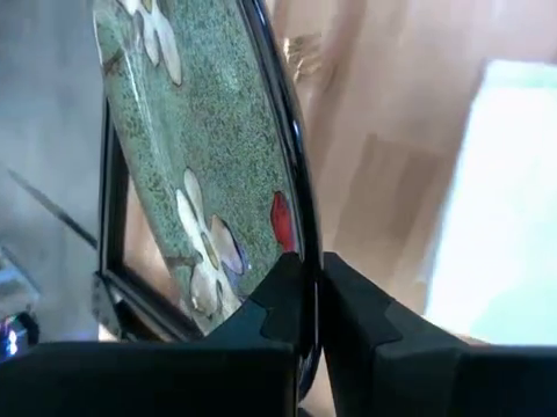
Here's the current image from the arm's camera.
Q: The surface at <434, 86> closer than 35 centimetres to the lens? Reply YES or NO.
A: YES
Q: Can you see whether the surface at <43, 289> or the surface at <552, 26> is farther from the camera?
A: The surface at <43, 289>
Q: What distance separates the surface at <5, 28> from the camera (centimeters)? Roughly is fine.
A: 222 centimetres
Q: Is the separation between the surface at <477, 117> and the camera under 9 centimetres? Reply YES or NO.
A: NO
